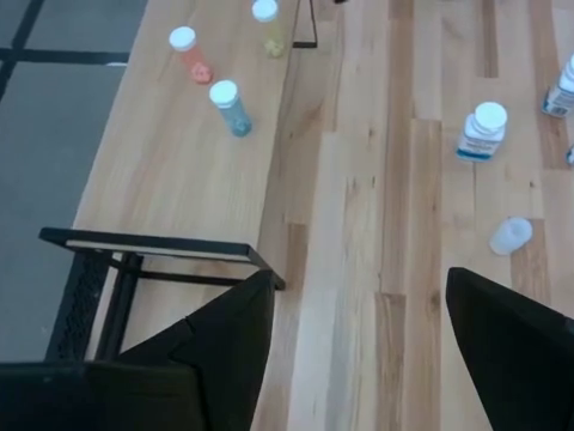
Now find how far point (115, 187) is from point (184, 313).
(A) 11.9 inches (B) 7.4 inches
(B)
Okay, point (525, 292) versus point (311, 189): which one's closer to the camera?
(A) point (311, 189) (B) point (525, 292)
(B)
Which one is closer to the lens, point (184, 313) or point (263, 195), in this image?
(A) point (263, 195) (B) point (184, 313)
(A)
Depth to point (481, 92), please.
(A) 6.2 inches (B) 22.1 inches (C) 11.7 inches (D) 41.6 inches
(B)
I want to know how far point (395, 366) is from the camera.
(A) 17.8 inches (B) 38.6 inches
(A)
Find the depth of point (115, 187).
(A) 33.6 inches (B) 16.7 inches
(B)
